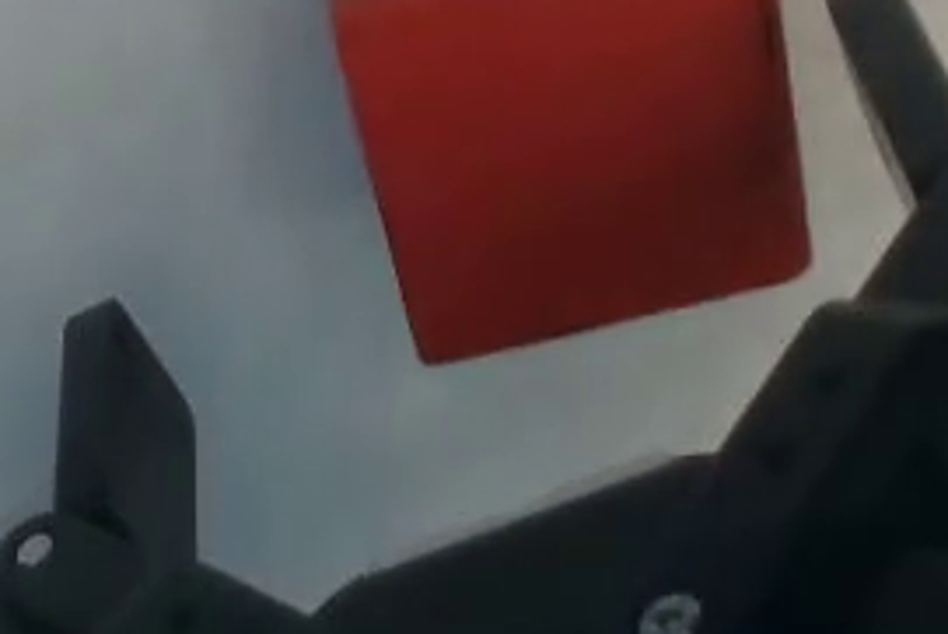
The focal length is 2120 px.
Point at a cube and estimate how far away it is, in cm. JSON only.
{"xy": [564, 54], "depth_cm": 23.9}
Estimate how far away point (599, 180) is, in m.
0.249
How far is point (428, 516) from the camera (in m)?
0.336
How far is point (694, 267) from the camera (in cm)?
25.6
